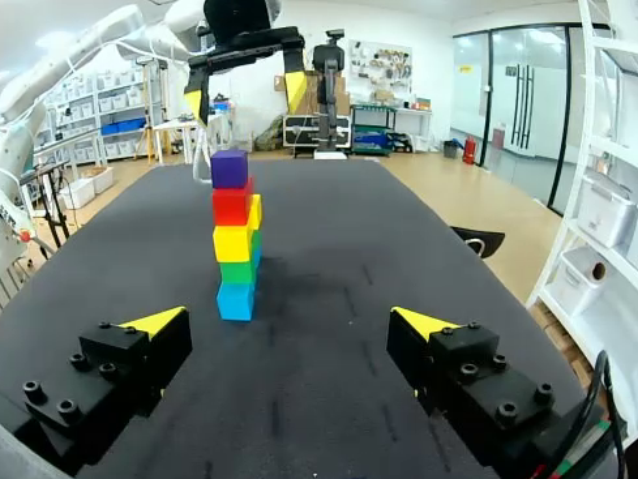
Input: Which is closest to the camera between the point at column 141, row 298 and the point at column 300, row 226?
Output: The point at column 141, row 298
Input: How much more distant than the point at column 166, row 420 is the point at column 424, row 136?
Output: Roughly 438.0 cm
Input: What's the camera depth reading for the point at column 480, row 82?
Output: Roughly 349.2 cm
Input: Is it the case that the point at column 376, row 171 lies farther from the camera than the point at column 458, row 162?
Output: Nope
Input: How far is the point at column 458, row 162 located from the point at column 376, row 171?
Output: Roughly 408.3 cm
